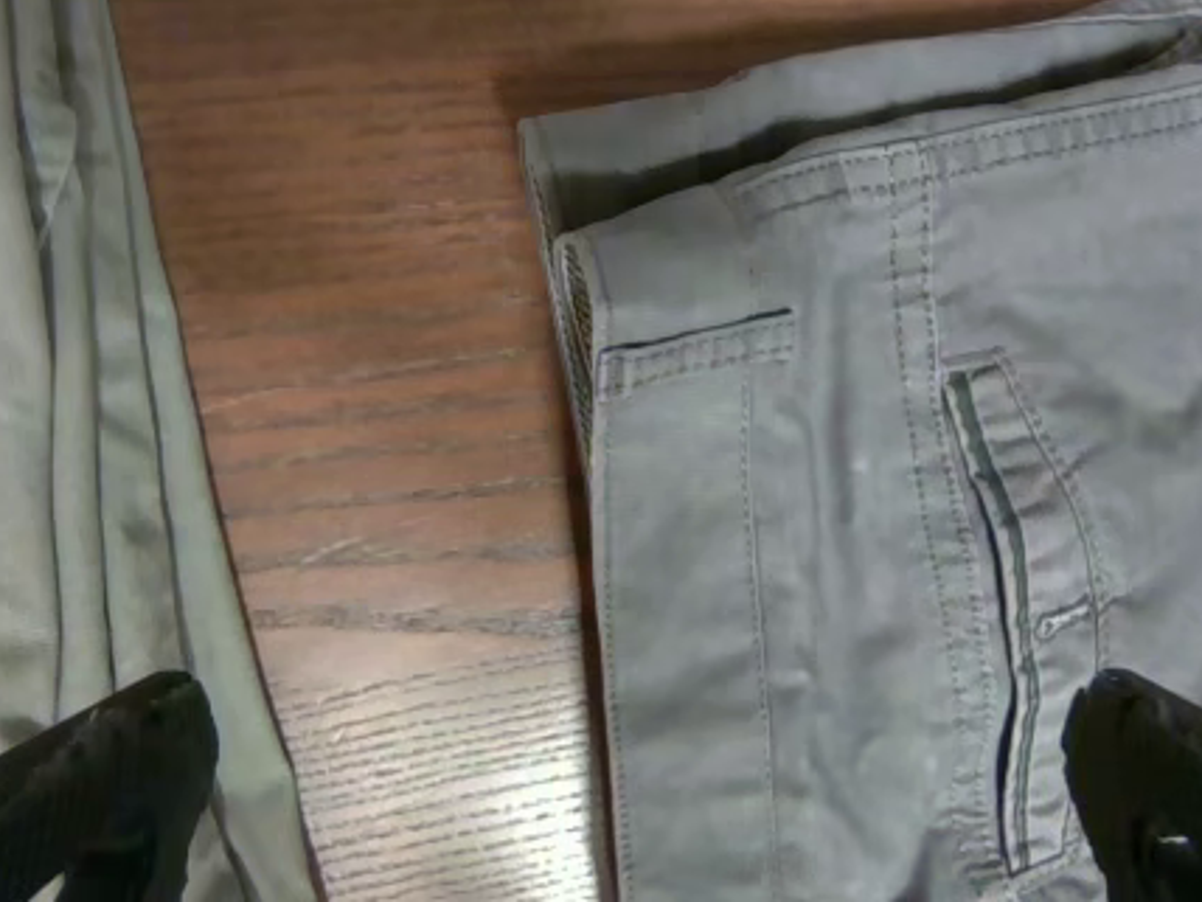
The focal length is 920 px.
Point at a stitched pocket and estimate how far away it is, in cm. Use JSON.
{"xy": [1034, 524], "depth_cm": 22.4}
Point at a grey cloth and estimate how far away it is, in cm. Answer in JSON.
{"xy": [1046, 299], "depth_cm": 22.5}
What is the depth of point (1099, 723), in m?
0.090
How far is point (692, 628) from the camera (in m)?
0.212
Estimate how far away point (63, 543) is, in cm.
18.0
